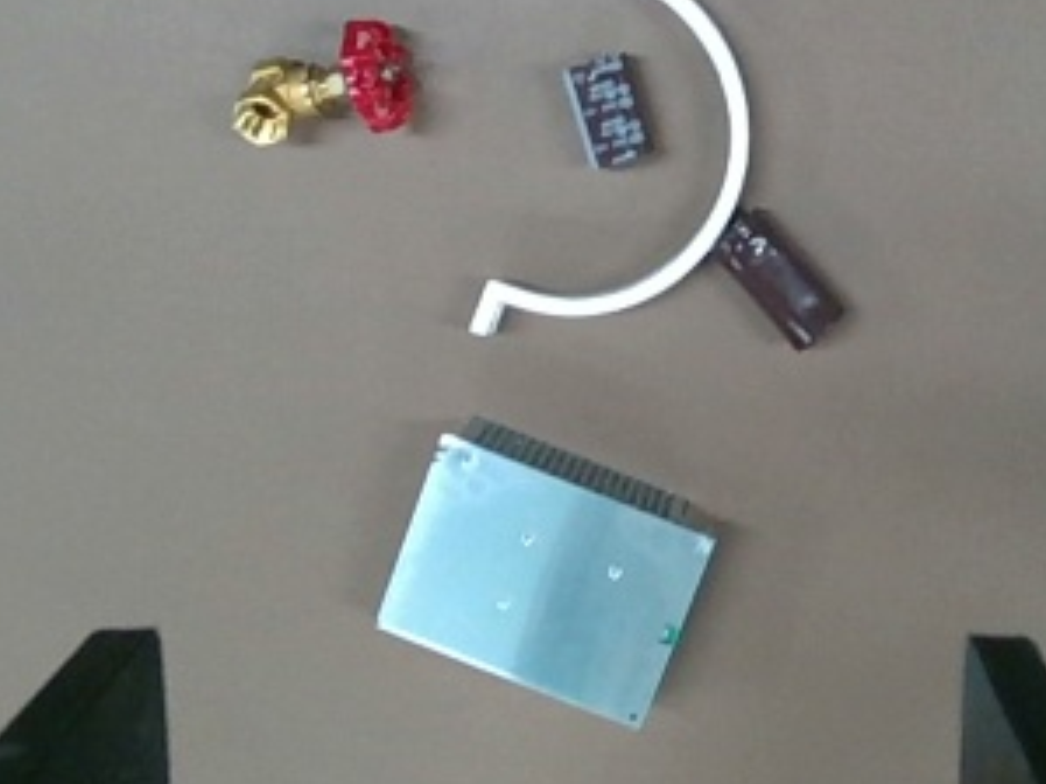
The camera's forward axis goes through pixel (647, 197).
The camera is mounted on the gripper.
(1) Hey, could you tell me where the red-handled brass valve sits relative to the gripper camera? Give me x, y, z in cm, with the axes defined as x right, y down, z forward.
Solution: (-11.7, -4.7, 58.3)
